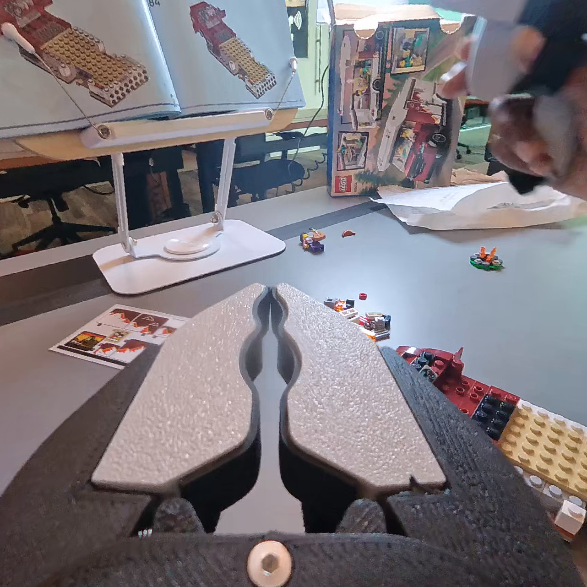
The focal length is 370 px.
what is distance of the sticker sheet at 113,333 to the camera around 32.8 cm
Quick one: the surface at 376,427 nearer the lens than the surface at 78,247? yes
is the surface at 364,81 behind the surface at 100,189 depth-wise no
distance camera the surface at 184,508 around 5.6 cm
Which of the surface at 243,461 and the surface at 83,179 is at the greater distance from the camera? the surface at 83,179
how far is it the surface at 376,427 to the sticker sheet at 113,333 around 31.4 cm
